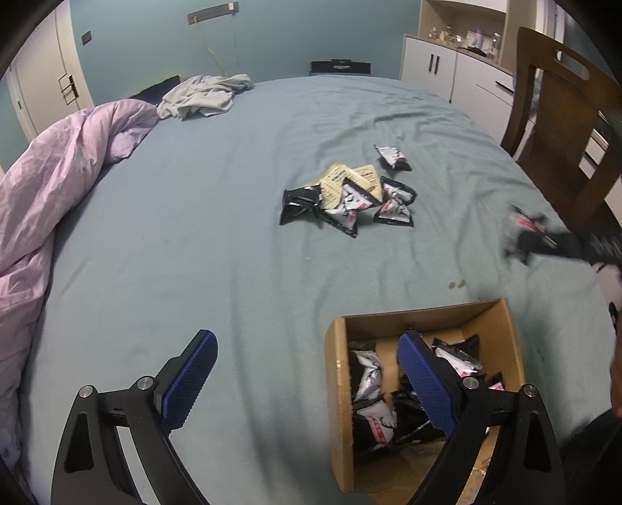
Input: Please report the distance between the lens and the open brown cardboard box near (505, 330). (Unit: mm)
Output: That's 164 mm.
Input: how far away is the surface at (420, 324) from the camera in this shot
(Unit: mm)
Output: The surface at (420, 324) sits about 201 mm away.
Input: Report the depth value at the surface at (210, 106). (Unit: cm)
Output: Maybe 51.5 cm.
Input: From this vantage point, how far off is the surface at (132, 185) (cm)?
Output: It's 38.0 cm away.
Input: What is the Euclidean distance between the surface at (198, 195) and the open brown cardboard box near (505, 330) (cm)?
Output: I'd say 43.8 cm.
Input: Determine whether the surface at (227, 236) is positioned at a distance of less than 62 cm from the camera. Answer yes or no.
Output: yes
